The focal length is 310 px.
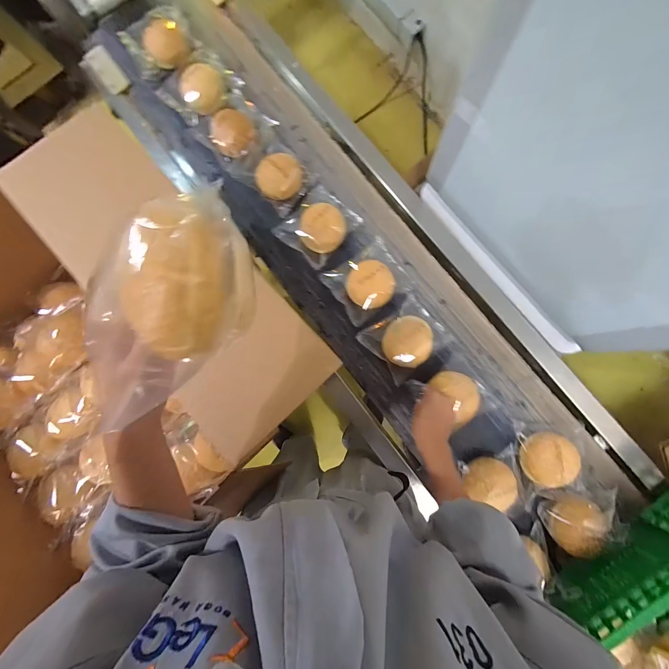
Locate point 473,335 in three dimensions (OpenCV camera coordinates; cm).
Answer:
(29.1, 0.1, 64.3)

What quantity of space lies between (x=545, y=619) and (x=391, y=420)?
393mm

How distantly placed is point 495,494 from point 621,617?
0.217m

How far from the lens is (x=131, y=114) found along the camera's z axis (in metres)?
0.754

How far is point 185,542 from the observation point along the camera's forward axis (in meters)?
0.302

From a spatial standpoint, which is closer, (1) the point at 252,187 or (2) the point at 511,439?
(2) the point at 511,439

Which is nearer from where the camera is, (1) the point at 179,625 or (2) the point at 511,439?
(1) the point at 179,625

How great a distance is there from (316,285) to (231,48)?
2.001ft

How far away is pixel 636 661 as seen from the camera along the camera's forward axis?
49.0cm

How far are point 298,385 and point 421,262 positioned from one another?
39.9 cm

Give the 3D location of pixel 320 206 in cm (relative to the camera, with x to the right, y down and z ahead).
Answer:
(-2.9, -26.2, 62.8)

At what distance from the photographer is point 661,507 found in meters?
0.573

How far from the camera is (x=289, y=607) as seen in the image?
0.171 meters

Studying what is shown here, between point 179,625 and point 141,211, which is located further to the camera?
point 141,211

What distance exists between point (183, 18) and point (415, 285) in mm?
822

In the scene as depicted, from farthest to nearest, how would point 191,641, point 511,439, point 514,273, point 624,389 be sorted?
1. point 624,389
2. point 514,273
3. point 511,439
4. point 191,641

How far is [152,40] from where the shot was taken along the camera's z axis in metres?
0.705

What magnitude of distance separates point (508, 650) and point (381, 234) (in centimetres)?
63.6

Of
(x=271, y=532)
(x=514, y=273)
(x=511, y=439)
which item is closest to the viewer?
(x=271, y=532)

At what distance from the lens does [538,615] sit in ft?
0.838

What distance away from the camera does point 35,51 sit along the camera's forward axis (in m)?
1.356

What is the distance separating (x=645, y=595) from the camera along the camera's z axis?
472 millimetres

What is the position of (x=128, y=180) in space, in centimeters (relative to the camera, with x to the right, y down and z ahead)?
(-45.9, -34.2, 68.2)
